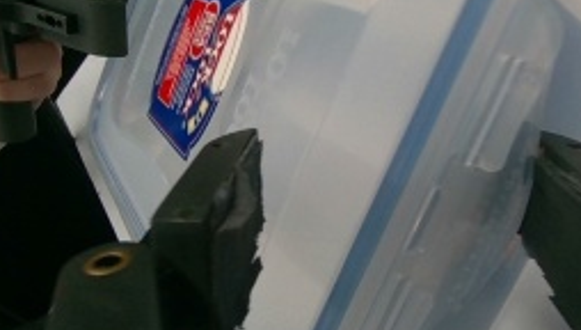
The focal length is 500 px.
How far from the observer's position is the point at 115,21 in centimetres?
21.0

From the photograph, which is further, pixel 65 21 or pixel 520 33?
pixel 65 21

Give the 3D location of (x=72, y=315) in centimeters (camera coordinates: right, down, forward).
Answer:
(-2.4, 1.7, 6.0)

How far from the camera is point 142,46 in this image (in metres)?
0.266

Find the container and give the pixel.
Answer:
(357, 95)

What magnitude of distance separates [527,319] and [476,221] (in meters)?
0.068

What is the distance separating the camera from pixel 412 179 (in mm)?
78

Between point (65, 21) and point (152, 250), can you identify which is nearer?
point (152, 250)

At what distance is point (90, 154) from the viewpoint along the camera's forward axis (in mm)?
409

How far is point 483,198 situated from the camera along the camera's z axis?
84 mm

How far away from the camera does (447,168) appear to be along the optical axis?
0.257 feet

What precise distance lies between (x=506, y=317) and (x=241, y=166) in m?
0.099

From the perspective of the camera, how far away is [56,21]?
0.709ft

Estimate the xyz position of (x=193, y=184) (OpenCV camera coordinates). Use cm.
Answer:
(-1.4, 0.3, 7.8)

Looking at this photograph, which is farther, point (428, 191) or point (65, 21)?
point (65, 21)

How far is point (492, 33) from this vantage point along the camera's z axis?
75 mm
